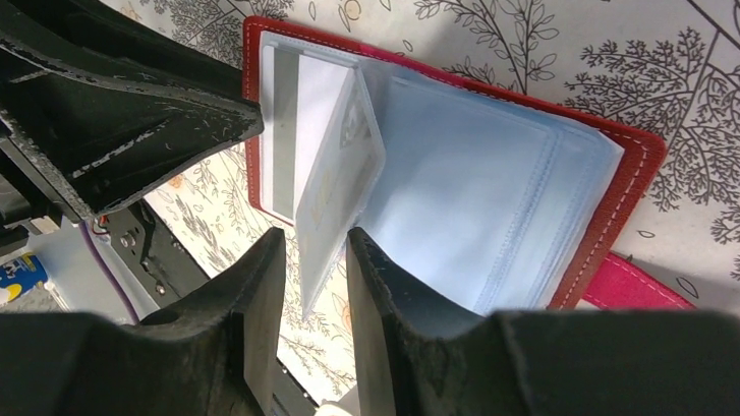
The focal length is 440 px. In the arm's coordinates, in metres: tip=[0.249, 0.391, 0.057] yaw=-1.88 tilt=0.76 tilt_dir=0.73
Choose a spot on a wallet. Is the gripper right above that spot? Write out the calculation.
Wallet: pixel (489, 180)
Going straight down, the gripper lands at: (337, 218)
Error right in the image ≈ 0.041 m
Error up in the image ≈ 0.017 m
Image right, in the arm's axes = (cos(yaw), sin(yaw)) = (cos(-1.88), sin(-1.88)) = (-0.304, -0.953)
Image up, in the arm's axes = (-sin(yaw), cos(yaw)) = (0.953, -0.304)
Move = error right × image right + error up × image up = 0.041 × (-0.304, -0.953) + 0.017 × (0.953, -0.304) = (0.004, -0.044) m
Target = tip + move = (0.249, 0.391) + (0.004, -0.044) = (0.253, 0.347) m
Length of the move = √(0.004² + (-0.044)²) = 0.044 m
Lined up (within 0.02 m)? 0.044 ≥ 0.02, so no
